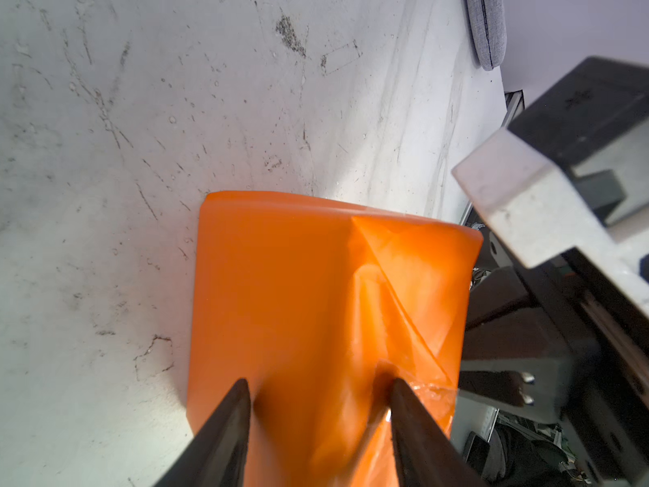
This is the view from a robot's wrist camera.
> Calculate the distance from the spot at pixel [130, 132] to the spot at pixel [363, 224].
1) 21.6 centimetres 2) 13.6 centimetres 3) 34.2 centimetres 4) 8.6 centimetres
2
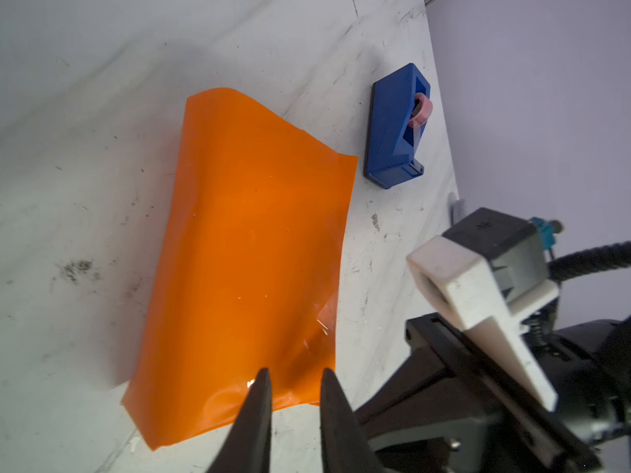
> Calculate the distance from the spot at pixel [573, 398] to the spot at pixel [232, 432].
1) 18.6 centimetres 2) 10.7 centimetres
1
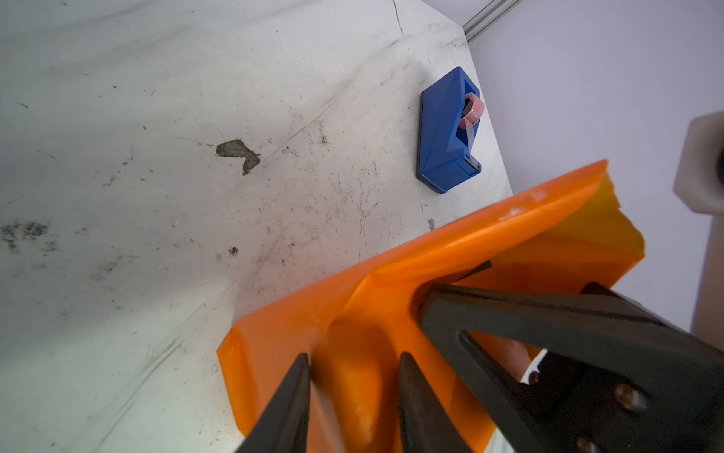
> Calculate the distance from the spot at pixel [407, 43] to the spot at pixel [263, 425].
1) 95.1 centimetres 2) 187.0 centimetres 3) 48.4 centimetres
3
